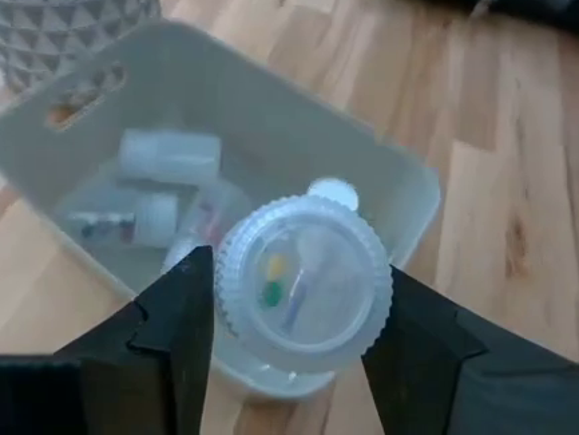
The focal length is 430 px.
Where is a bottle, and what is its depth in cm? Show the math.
Position in the image: (163, 155)
Opposite edges: (167, 182), (171, 130)
Size in pixels = sqrt((171 - 167)^2 + (182 - 130)^2) = 52 px
Physical size: about 3.3 cm
Depth = focal length * physical size / size in pixels = 430 * 3.3 / 52 = 27.3 cm
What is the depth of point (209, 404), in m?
0.223
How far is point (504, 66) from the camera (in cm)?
40.0
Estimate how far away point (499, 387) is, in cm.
5.3
